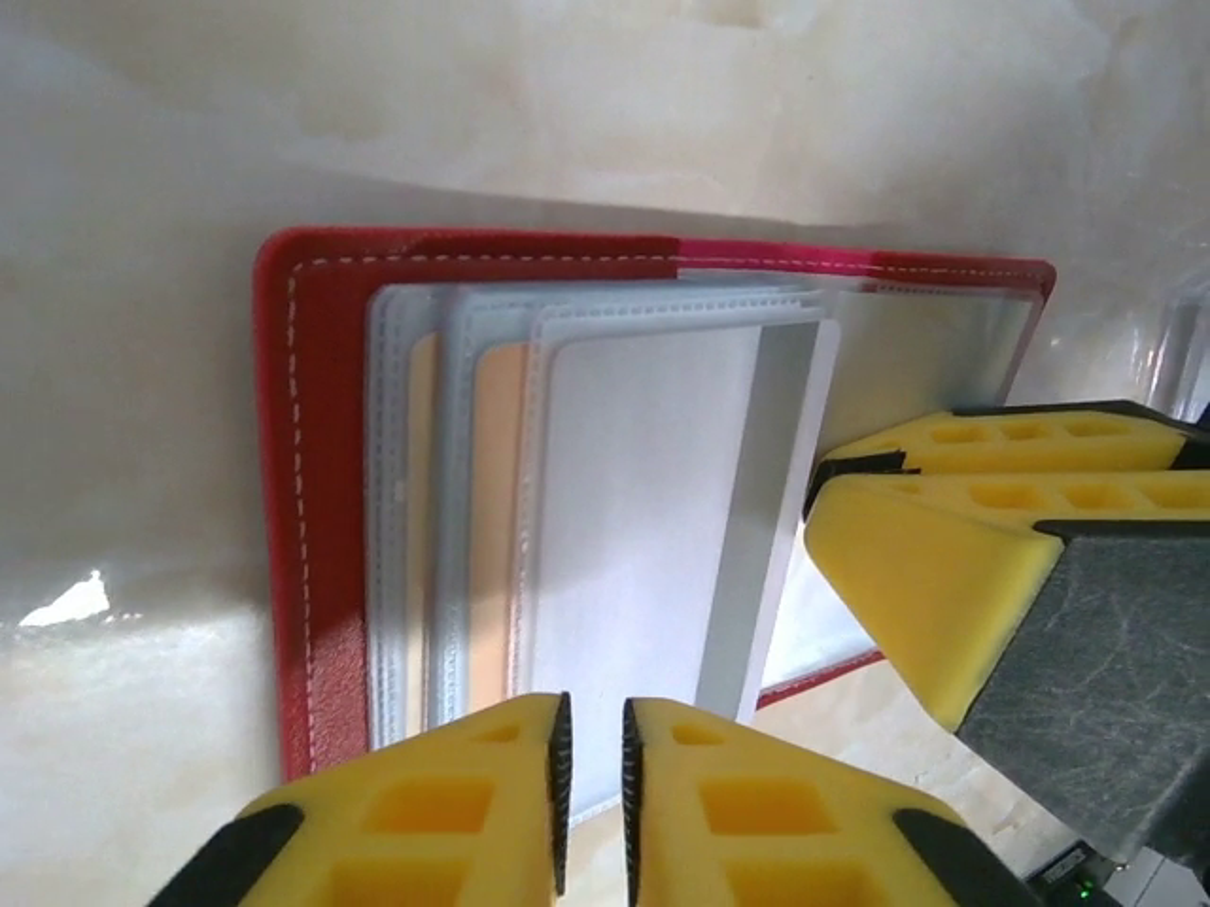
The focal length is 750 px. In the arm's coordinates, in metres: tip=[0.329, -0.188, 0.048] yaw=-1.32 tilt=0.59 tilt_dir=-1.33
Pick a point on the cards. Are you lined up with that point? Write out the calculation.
Cards: pixel (643, 513)
Spot straight below the gripper: (502, 619)
Error right in the picture ~ 0.026 m
Error up in the picture ~ 0.010 m
Picture right, in the arm's axes = (cos(yaw), sin(yaw)) = (cos(-1.32), sin(-1.32)) = (0.248, -0.969)
Picture up, in the arm's axes = (-sin(yaw), cos(yaw)) = (0.969, 0.248)
Move = error right * picture right + error up * picture up = 0.026 * (0.248, -0.969) + 0.010 * (0.969, 0.248) = (0.016, -0.023) m
New position = tip + move = (0.329, -0.188) + (0.016, -0.023) = (0.345, -0.211) m
Distance to move = sqrt(0.016**2 + (-0.023)**2) = 0.028 m
Lined up (within 0.02 m)? 0.028 >= 0.02, so no
